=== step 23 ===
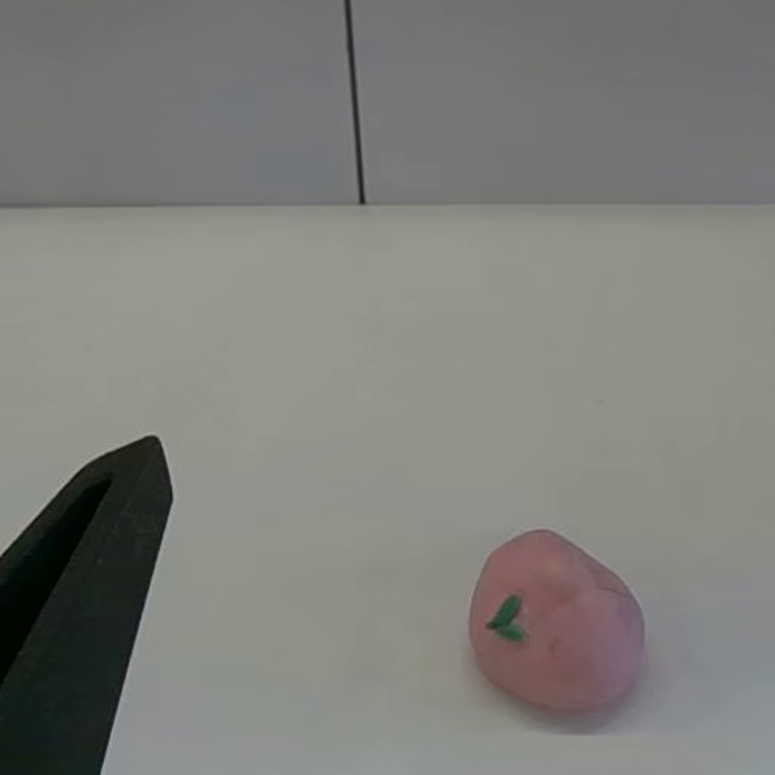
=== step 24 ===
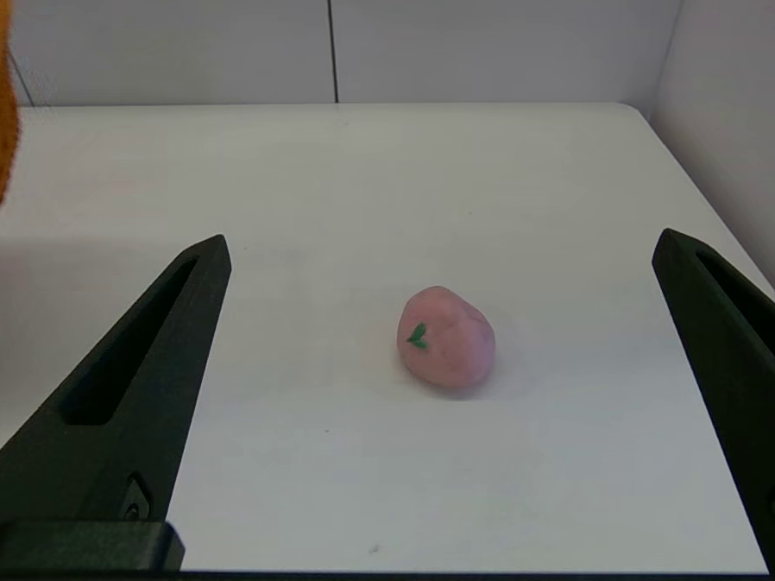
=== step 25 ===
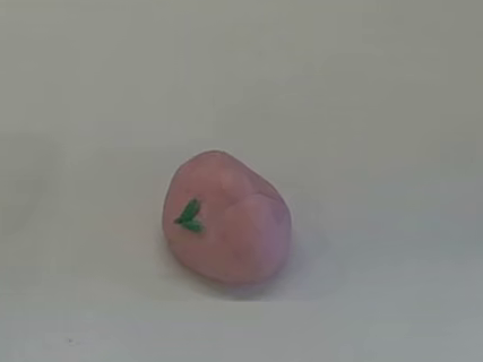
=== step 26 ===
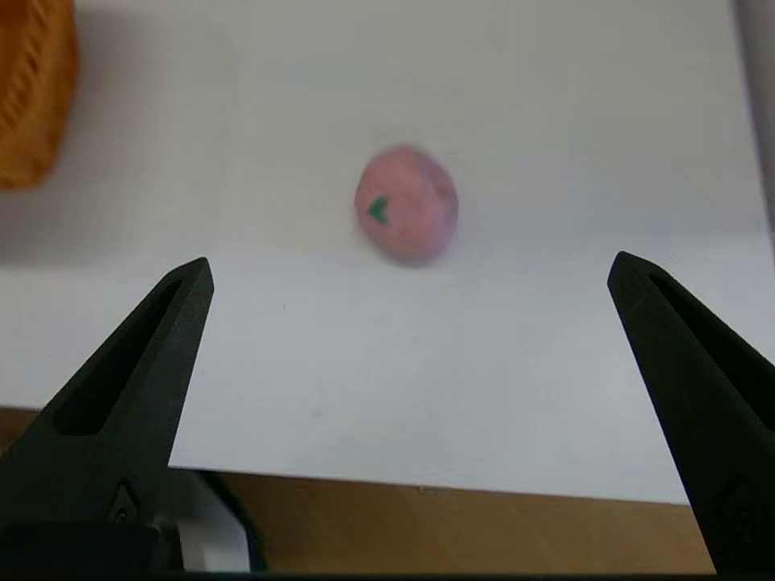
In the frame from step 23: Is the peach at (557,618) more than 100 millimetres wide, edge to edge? no
